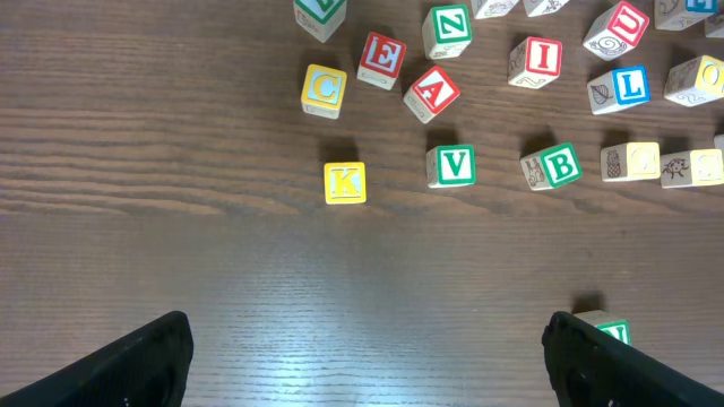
the wooden block located at (536,55) vertical offset from gripper line, gripper frame = Up: 5.0 centimetres.
alignment offset from the gripper axis to the green-faced cube located at (446,27) = Right: 6.4 centimetres, up: 7.0 centimetres.
the wooden block located at (536,55) offset from the fingertips along pointing direction = 24.5 centimetres.
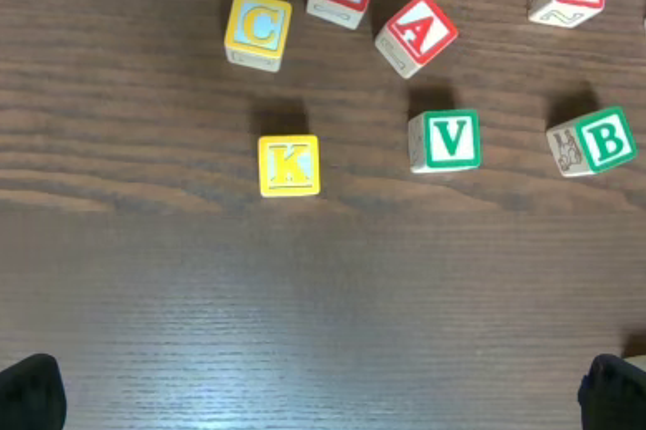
the wooden block located at (259,19) vertical offset from gripper line, gripper frame = Up: 3.2 centimetres.
the wooden block located at (259,19) offset from the fingertips along pointing direction = 21.5 centimetres.
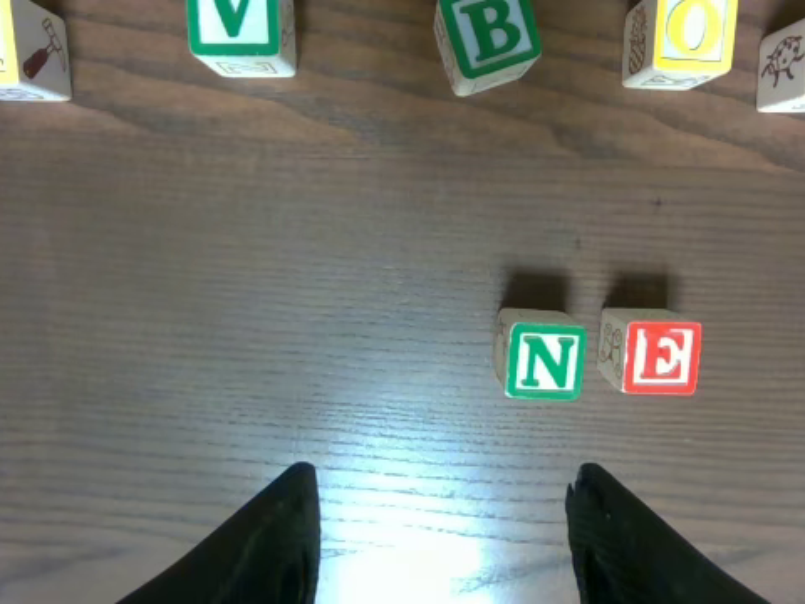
the green-faced cube located at (487,27) vertical offset from gripper line, gripper frame = Up: 7.5 centimetres.
the wooden block located at (649,341) offset from the fingertips along pointing direction = 11.3 centimetres.
